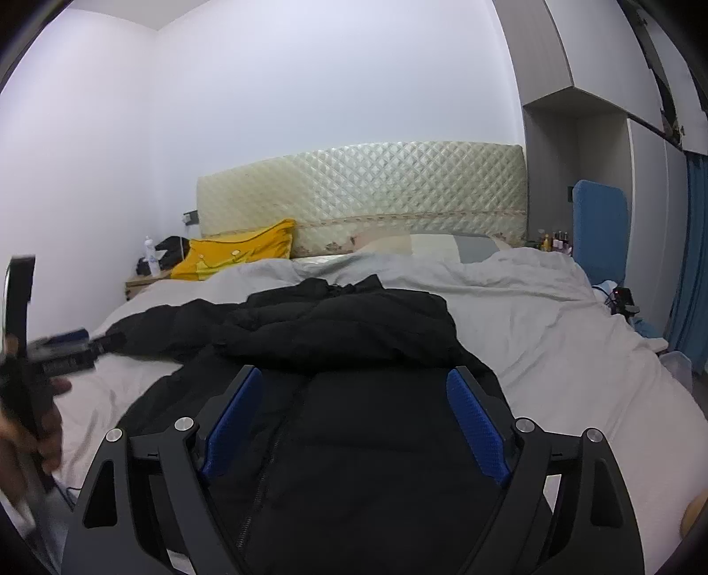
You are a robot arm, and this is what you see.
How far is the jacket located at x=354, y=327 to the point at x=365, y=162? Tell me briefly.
I get 967 mm.

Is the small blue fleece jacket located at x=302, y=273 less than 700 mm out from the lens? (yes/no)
This photo doesn't show any small blue fleece jacket.

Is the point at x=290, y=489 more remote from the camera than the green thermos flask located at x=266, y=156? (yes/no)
I can't find the green thermos flask in this picture.

